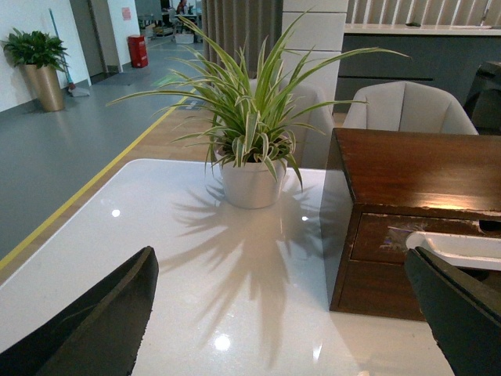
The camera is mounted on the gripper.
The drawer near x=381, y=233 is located 33 cm from the end effector's fingertips.
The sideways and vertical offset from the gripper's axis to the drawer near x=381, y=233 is 16 cm to the right and 17 cm down.
